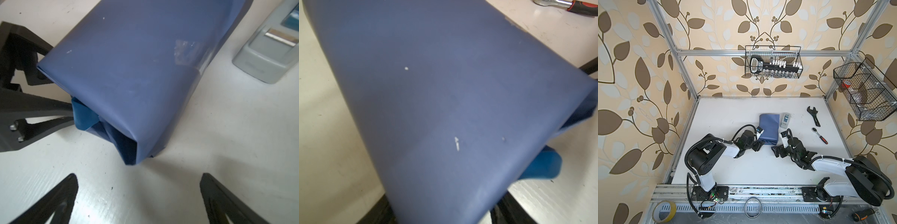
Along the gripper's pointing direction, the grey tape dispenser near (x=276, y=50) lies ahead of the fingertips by 7 centimeters.
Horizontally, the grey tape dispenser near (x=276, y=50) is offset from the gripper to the right.
